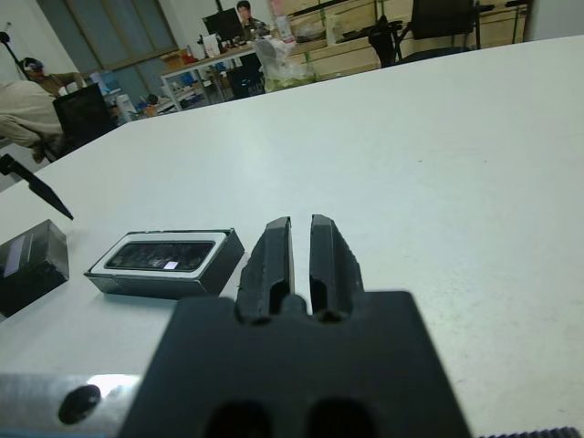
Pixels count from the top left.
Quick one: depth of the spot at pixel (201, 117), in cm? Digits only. 62.3
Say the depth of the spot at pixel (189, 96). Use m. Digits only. 3.584
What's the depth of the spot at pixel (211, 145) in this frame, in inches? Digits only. 17.3
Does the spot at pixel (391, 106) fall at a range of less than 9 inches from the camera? Nope
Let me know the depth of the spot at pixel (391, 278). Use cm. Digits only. 15.5
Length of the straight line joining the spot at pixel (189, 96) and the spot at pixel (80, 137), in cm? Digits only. 213.3
